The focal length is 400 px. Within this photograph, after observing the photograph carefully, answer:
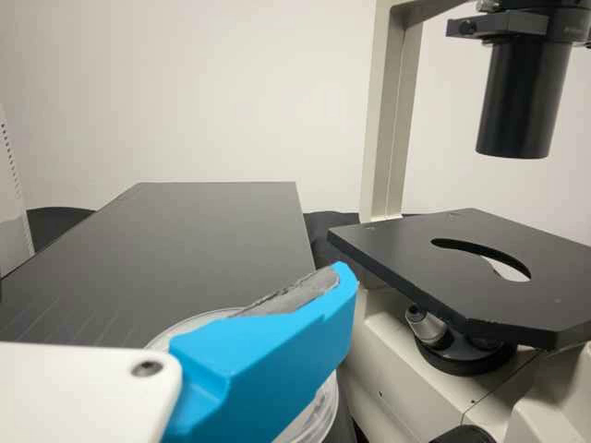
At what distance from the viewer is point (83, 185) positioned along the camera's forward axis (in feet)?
3.29

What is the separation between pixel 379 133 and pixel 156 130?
0.69 meters

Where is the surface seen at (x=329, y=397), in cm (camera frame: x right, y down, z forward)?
(1.6, 8.6, 19.6)

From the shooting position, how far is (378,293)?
37.9cm

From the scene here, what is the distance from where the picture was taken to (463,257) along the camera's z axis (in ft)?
1.00

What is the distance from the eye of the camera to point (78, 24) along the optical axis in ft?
2.89

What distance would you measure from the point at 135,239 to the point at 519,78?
0.35 metres

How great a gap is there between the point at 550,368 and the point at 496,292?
0.06m

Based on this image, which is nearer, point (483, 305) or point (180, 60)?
point (483, 305)

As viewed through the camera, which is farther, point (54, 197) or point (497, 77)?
point (54, 197)

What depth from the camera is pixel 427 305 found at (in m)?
0.25

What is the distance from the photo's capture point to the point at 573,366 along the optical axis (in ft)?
0.77

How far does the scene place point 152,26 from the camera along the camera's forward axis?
86.4 centimetres

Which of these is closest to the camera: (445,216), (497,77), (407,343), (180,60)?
(497,77)

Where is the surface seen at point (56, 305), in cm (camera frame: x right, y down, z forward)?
(-16.6, 5.9, 28.3)

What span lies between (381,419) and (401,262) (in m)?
0.16

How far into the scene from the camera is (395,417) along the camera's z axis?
34.8 cm
